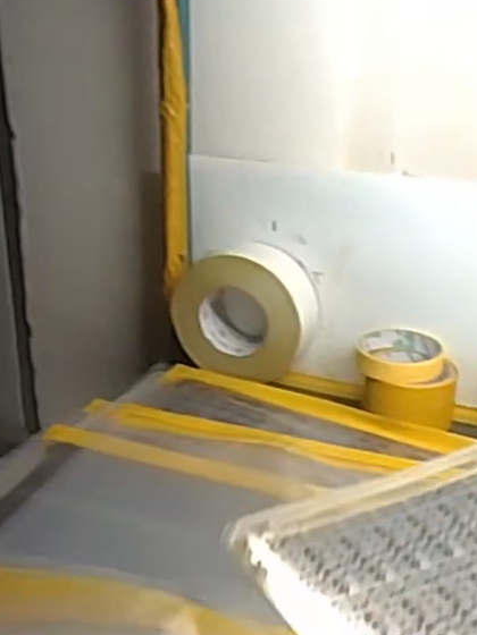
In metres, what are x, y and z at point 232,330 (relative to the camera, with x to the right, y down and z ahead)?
(-0.007, 0.015, 0.928)

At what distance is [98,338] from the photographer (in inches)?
43.27

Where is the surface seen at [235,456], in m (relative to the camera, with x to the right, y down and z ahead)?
(-0.003, 0.122, 0.728)

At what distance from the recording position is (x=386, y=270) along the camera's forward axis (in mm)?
857

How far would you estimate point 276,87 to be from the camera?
857 mm

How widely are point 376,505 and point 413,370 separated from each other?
45.4 centimetres

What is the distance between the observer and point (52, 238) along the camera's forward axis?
108.3 cm

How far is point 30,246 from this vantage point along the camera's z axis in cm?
110.3

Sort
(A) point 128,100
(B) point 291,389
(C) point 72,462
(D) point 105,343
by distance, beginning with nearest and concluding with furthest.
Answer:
(C) point 72,462 < (B) point 291,389 < (A) point 128,100 < (D) point 105,343

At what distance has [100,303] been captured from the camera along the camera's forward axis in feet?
3.56

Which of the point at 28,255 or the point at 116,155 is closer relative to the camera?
the point at 116,155

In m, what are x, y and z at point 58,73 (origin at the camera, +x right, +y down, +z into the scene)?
(-0.212, -0.287, 1.006)

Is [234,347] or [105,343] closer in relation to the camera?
[234,347]

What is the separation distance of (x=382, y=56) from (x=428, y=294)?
0.965 feet

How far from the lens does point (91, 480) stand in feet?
2.28

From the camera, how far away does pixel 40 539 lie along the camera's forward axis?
622 mm

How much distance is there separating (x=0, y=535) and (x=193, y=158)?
440mm

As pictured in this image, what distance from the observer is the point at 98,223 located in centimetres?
104.8

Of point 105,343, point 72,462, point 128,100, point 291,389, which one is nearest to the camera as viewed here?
point 72,462

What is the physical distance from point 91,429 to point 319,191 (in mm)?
328

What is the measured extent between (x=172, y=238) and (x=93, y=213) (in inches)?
7.50

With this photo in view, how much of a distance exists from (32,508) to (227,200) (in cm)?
39.0

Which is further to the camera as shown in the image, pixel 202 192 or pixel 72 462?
pixel 202 192
